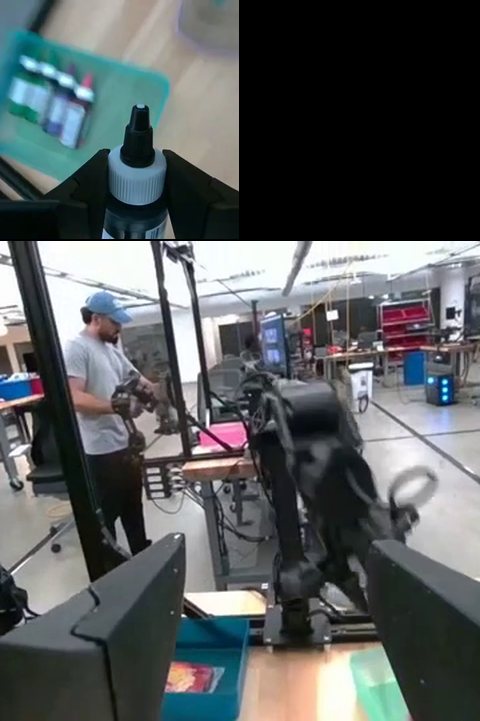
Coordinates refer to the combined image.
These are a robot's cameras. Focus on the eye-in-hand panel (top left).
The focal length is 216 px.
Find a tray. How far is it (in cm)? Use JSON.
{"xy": [127, 76], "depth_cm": 34.1}
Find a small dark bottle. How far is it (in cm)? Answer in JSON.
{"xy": [136, 174], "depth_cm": 8.4}
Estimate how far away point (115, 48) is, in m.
0.344
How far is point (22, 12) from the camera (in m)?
1.293
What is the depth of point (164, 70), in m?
0.328
